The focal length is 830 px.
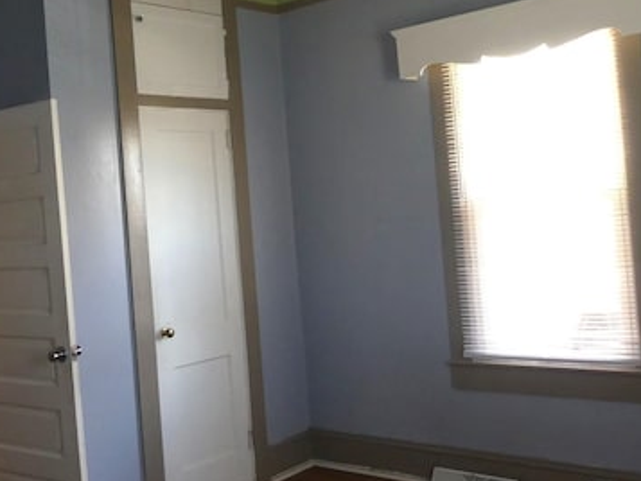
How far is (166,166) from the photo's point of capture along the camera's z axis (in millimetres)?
3999

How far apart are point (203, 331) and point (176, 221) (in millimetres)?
567

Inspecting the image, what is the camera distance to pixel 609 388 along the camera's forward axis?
3.68m

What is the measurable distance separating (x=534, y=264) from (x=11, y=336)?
92.2 inches

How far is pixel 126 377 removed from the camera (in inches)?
149

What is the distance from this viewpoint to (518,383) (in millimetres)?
3941

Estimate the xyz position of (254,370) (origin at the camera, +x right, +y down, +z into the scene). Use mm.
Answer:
(-351, 679, 4383)

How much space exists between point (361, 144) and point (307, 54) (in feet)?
2.03

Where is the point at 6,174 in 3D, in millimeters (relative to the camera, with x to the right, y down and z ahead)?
(-1354, -281, 3498)

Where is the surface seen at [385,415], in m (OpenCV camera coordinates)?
(0.33, 0.91, 4.41)

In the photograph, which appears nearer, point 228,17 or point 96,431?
point 96,431

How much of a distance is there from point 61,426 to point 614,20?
279 cm

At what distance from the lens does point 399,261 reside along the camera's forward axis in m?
4.28

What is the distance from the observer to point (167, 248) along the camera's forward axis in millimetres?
3999

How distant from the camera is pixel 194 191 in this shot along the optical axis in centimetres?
414

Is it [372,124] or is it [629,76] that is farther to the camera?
[372,124]

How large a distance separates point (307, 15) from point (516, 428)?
238 cm

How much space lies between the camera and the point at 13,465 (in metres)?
3.58

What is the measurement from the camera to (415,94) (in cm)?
412

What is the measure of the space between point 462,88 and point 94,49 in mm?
1728
